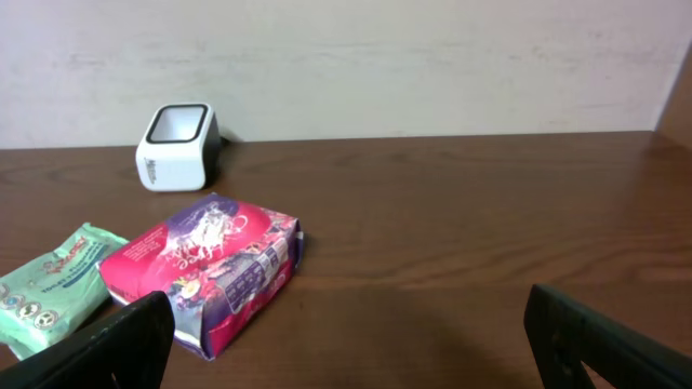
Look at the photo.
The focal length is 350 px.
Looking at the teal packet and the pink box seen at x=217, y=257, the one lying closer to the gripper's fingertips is the pink box.
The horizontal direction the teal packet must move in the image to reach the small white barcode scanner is right.
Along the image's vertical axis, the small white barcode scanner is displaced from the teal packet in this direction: up.
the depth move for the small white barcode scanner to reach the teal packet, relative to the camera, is closer
